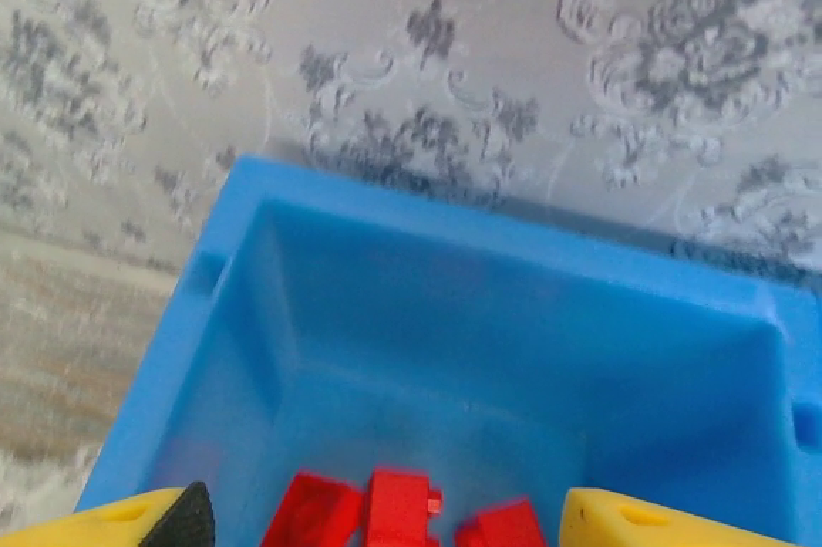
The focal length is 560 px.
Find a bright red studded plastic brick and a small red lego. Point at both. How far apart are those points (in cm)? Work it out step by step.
Bright red studded plastic brick: at (403, 500), depth ≈ 19.1 cm
Small red lego: at (317, 516), depth ≈ 19.2 cm
Gap across the image ≈ 3.0 cm
Depth gap = 19.2 - 19.1 = 0.1 cm
Straight-line distance = √(gap across the image² + depth gap²) = √(3.0² + 0.1²) = 3.0 cm
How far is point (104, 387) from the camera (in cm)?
23.1
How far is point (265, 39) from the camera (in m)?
0.139
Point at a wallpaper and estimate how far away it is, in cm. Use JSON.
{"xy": [630, 104], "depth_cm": 13.0}
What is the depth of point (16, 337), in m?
0.238
